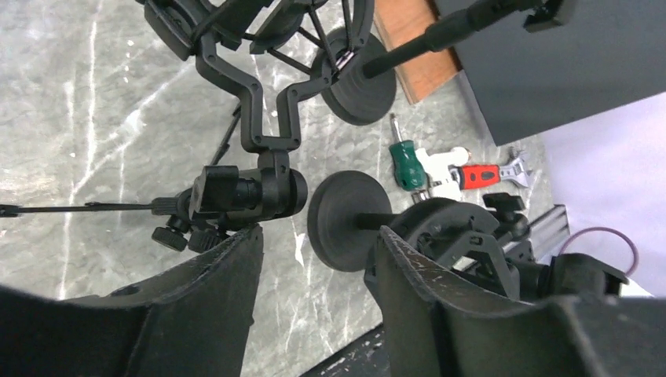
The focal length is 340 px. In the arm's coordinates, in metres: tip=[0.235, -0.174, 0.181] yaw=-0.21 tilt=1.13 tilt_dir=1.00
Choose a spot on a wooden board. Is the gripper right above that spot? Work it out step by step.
Wooden board: pixel (403, 16)
Spot straight below the gripper: (203, 230)
Error right in the image ≈ 0.220 m
Error up in the image ≈ 0.271 m
Image right, in the arm's axes = (cos(yaw), sin(yaw)) = (cos(-0.21), sin(-0.21)) = (0.978, -0.208)
Image up, in the arm's axes = (-sin(yaw), cos(yaw)) = (0.208, 0.978)
Move = error right × image right + error up × image up = 0.220 × (0.978, -0.208) + 0.271 × (0.208, 0.978) = (0.272, 0.219) m
Goal = tip + move = (0.235, -0.174) + (0.272, 0.219) = (0.507, 0.045) m
Length of the move = √(0.272² + 0.219²) = 0.349 m
Lined up (within 0.02 m)? 0.349 ≥ 0.02, so no
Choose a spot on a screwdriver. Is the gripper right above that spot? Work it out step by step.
Screwdriver: pixel (410, 172)
Spot straight below the gripper: (203, 230)
Error right in the image ≈ 0.224 m
Error up in the image ≈ 0.070 m
Image right, in the arm's axes = (cos(yaw), sin(yaw)) = (cos(-0.21), sin(-0.21)) = (0.978, -0.208)
Image up, in the arm's axes = (-sin(yaw), cos(yaw)) = (0.208, 0.978)
Move = error right × image right + error up × image up = 0.224 × (0.978, -0.208) + 0.070 × (0.208, 0.978) = (0.234, 0.022) m
Goal = tip + move = (0.235, -0.174) + (0.234, 0.022) = (0.469, -0.152) m
Length of the move = √(0.234² + 0.022²) = 0.235 m
Lined up (within 0.02 m)? 0.235 ≥ 0.02, so no
